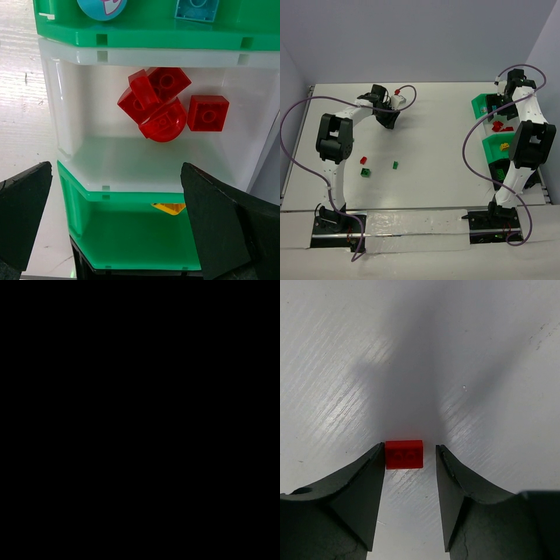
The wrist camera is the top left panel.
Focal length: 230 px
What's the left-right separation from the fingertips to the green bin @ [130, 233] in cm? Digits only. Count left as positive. -1.5
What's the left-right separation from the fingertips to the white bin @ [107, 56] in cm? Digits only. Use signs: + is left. 0.5
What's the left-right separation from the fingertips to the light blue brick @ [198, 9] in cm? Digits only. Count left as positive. -6.3
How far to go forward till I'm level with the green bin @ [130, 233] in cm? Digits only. 1.3
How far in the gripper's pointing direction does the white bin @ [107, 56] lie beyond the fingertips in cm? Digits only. 5.1
